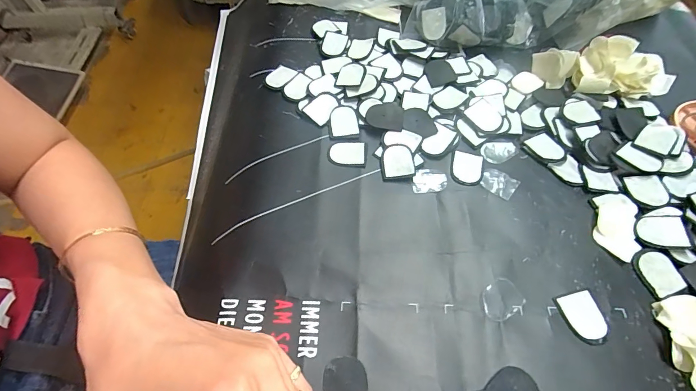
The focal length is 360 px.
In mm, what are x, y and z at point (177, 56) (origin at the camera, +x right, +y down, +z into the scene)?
(-692, -566, 1452)

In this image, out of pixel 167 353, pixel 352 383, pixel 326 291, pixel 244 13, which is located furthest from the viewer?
pixel 244 13

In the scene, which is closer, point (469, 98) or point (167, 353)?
point (167, 353)

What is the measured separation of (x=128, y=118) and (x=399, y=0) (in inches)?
49.35

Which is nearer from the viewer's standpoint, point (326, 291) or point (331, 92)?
point (326, 291)

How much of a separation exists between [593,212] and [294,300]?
0.239m

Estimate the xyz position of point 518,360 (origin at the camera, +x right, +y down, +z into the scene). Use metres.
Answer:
(0.108, 0.105, 0.226)

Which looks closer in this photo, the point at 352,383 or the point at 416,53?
the point at 352,383

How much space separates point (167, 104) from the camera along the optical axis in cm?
130.7

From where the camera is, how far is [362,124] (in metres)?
0.326

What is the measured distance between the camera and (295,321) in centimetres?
24.1

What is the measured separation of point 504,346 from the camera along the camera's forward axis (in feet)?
0.758

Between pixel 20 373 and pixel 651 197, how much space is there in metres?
0.523

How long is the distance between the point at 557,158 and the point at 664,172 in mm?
76

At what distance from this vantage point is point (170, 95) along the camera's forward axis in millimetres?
1319

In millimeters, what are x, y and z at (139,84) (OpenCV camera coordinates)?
(-800, -427, 1370)

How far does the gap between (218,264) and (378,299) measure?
0.124 m

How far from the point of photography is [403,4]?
40.3 cm

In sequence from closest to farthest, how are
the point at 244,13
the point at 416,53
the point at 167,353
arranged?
1. the point at 167,353
2. the point at 416,53
3. the point at 244,13

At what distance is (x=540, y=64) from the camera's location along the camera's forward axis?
13.22 inches

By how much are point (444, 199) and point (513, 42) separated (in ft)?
0.681

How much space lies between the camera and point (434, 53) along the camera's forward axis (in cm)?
36.6

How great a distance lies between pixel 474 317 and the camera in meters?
0.242
